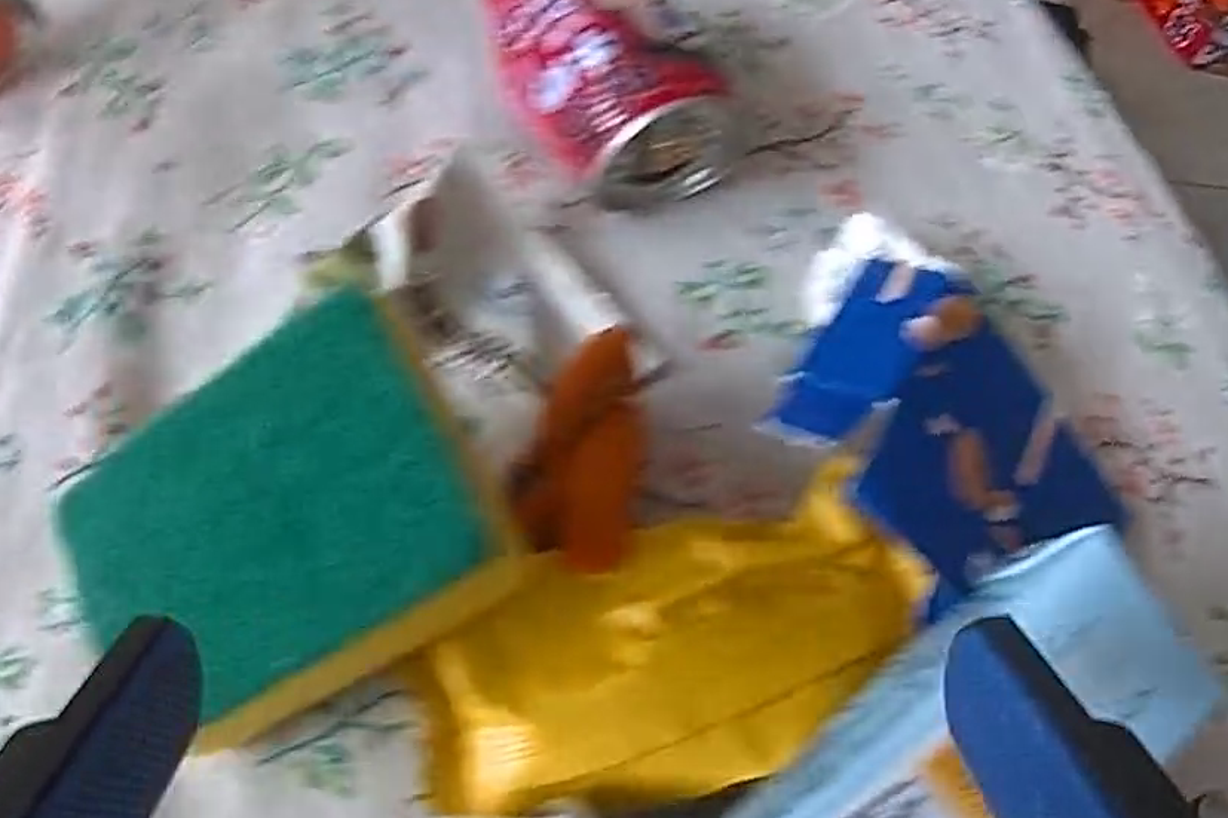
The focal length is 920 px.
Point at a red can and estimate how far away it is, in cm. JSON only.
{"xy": [612, 58], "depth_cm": 22.8}
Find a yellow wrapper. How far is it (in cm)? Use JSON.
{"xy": [664, 674], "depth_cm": 17.2}
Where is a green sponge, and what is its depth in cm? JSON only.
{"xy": [278, 496], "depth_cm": 15.2}
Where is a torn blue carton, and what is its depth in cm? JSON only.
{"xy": [961, 422], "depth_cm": 19.1}
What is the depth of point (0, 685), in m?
0.167
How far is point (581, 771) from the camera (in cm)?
16.3
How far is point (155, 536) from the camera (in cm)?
15.8
